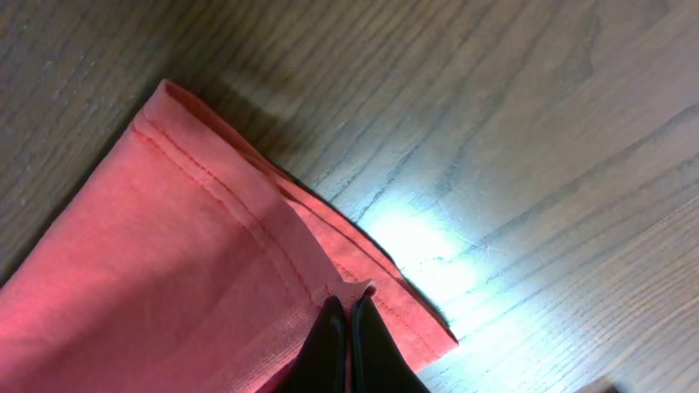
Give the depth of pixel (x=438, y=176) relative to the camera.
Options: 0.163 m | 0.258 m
0.163 m

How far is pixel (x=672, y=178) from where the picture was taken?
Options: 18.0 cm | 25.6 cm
18.0 cm

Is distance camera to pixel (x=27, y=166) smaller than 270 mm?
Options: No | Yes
Yes

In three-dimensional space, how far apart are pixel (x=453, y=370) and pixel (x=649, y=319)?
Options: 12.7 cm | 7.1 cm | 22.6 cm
12.7 cm

